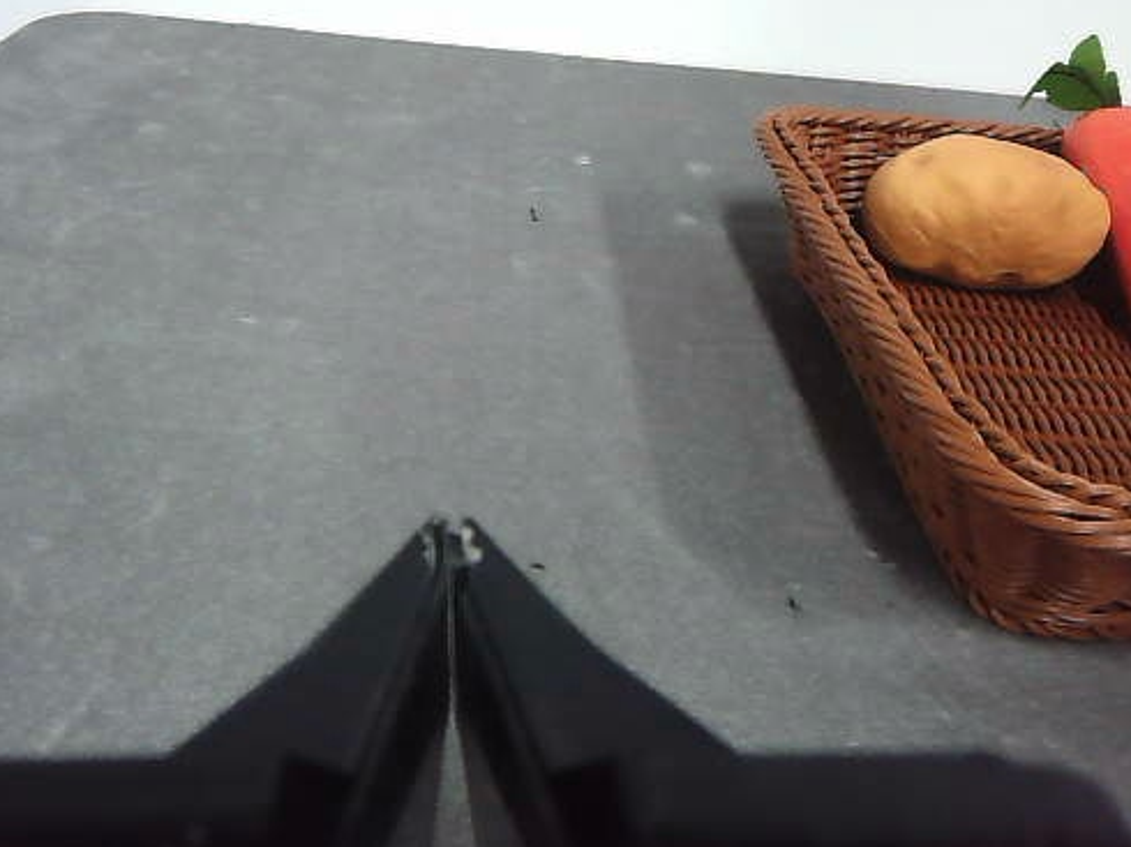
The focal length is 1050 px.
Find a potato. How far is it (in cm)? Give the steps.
Location: (965, 208)
Edge pixels: (972, 284), (1000, 142)
Size in the image = √((1000 - 972)² + (284 - 142)²) = 145 px
Physical size ≈ 6.0 cm
Depth = focal length · physical size / size in the image = 1050 · 6.0 / 145 = 43.4 cm
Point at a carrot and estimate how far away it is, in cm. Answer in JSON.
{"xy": [1118, 144], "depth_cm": 43.9}
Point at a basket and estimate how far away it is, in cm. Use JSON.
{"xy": [1021, 405], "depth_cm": 37.4}
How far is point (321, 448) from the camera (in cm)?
33.8
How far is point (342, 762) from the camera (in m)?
0.076
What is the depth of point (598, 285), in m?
0.449
